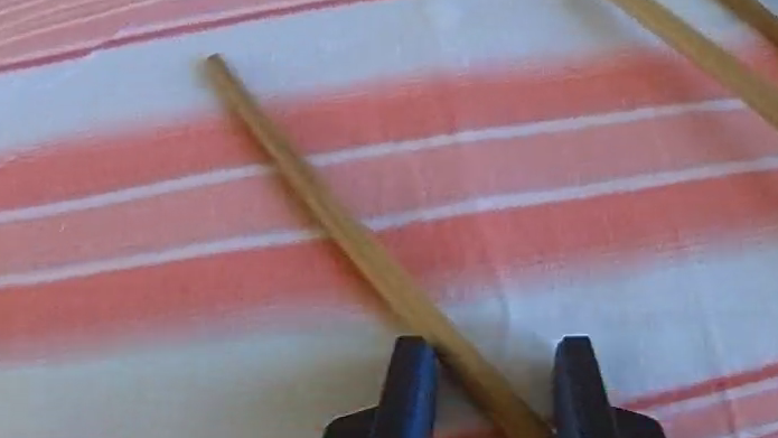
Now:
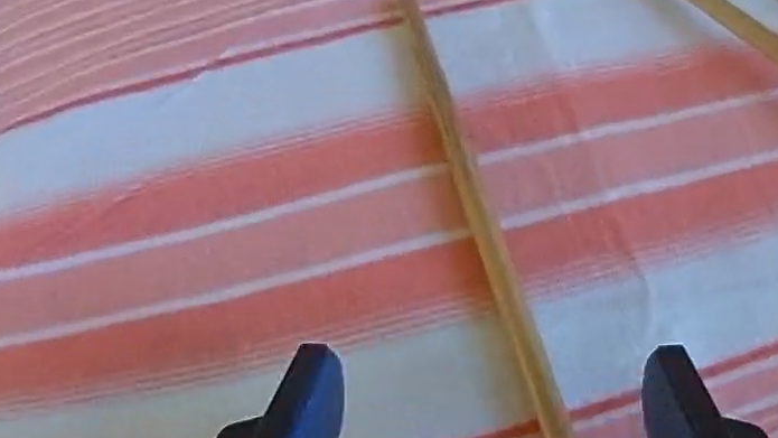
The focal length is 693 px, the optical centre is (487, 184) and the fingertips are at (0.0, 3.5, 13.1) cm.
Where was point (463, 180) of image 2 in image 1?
[301, 180]
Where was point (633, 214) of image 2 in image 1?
[504, 228]
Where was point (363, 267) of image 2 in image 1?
[202, 258]
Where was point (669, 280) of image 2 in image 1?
[537, 305]
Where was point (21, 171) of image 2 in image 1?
out of view
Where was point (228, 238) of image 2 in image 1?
[83, 216]
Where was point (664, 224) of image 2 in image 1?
[541, 241]
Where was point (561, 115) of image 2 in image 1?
[440, 115]
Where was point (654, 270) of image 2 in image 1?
[520, 292]
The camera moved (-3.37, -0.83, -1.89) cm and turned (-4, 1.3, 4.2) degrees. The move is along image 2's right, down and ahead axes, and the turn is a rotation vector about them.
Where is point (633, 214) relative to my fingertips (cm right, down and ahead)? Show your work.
In image 1: (504, 228)
Lens distortion: small
Corrected for the turn = (504, 228) rotated by (4, -1.3, -4.2) degrees = (490, 179)
Shift in x = 490 - 633 = -143 px
Pixels from centre = 490 - 487 = 3 px
Depth = (focal length × move right - pixels from centre × move ahead) / shift = (693 × (-3.37) - 3 × (-1.89)) / (-143) = (-2335.41 - (-5.67)) / (-143) = -2329.74 / (-143) = 16.3 cm
Right of the camera = (x - centre x) × depth / focal length = (633 - 487) × 16.3 / 693 = 3.4 cm
Down from the camera = (y - centre y) × depth / focal length = (214 - 184) × 16.3 / 693 = 0.7 cm
From the fingertips = (right, down, depth) - fingertips = (3.4, 0.7, 16.3) - (0.0, 3.5, 13.1) = (3.4, -2.8, 3.2) cm
Would the fingertips close on that exact spot? no
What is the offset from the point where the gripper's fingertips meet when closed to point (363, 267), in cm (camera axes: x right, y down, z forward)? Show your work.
In image 1: (202, 258)
Lens distortion: too large to triangulate
Estimated depth ≈ 15.5 cm
Right of the camera = (x - centre x) × depth / focal length = (363 - 487) × 15.5 / 693 = -2.8 cm
Down from the camera = (y - centre y) × depth / focal length = (267 - 184) × 15.5 / 693 = 1.9 cm
From the fingertips = (right, down, depth) - fingertips = (-2.8, 1.9, 15.5) - (0.0, 3.5, 13.1) = (-2.8, -1.6, 2.4) cm
Would the fingertips close on that exact spot? no
